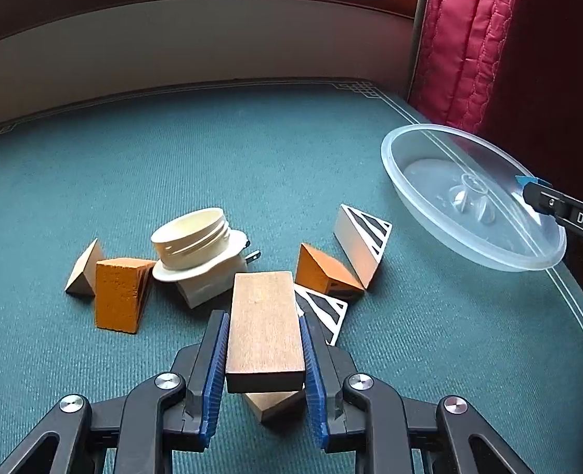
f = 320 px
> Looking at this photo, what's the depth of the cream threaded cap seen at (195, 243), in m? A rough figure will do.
0.18 m
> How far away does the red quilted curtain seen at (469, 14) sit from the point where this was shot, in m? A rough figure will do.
0.31 m
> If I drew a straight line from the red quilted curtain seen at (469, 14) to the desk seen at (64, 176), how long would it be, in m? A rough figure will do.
0.55 m
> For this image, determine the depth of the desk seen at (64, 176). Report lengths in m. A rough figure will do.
0.28 m
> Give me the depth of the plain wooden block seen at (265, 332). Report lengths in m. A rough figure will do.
0.11 m
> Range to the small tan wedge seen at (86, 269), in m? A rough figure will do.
0.17 m
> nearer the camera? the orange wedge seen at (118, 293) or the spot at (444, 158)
The orange wedge seen at (118, 293)
